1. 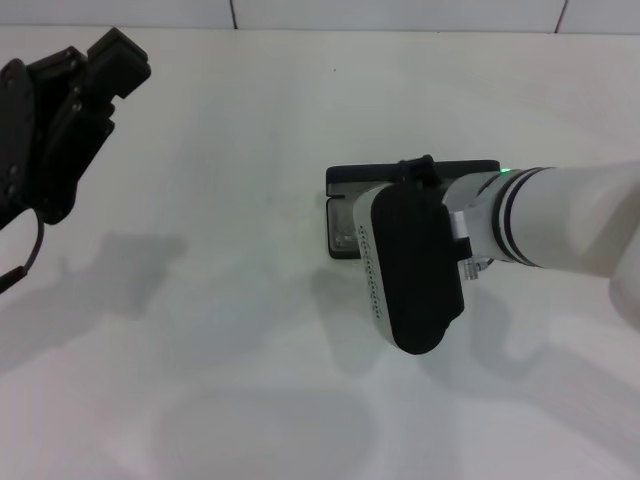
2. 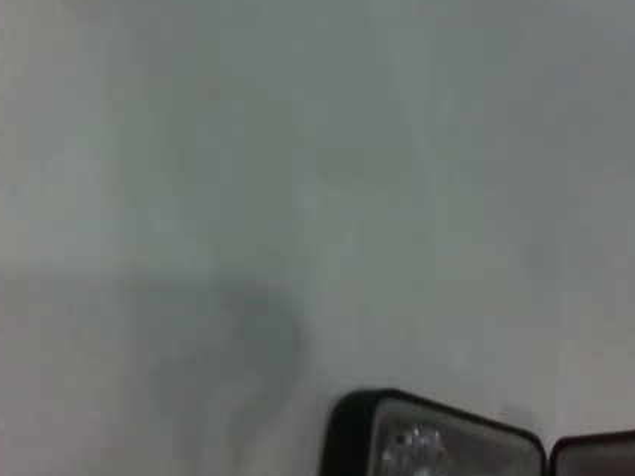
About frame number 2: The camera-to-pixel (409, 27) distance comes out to 0.278 metres.
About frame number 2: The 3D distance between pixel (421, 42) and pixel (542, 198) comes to 0.067 metres.
